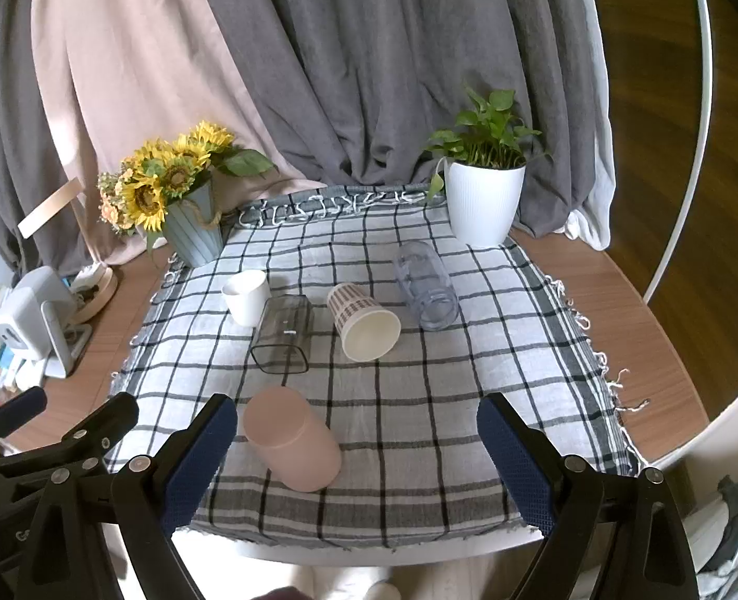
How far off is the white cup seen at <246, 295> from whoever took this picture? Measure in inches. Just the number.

16.0

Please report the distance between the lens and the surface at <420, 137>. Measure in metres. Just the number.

0.557

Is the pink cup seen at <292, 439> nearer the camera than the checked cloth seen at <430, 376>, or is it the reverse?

pink cup

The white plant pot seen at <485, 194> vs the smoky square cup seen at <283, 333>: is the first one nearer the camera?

Nope.

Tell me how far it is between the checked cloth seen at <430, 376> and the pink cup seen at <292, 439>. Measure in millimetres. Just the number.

196

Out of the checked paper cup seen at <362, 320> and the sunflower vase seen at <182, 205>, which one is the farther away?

sunflower vase

